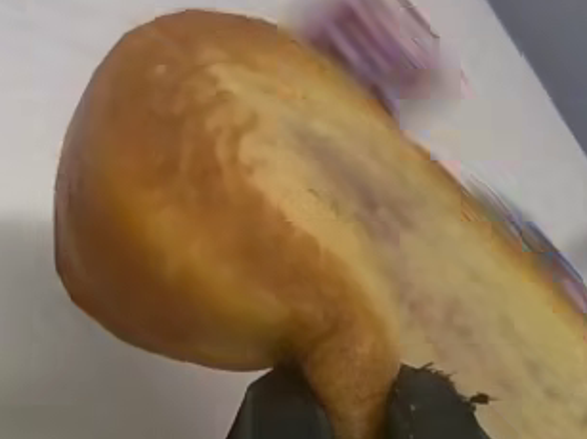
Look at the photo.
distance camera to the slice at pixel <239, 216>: 3.4 inches.
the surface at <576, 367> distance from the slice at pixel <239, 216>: 3.1 inches.
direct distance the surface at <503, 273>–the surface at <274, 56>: 2.2 inches.
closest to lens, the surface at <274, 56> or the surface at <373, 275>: The surface at <373, 275>.
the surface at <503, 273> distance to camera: 5.4 inches.
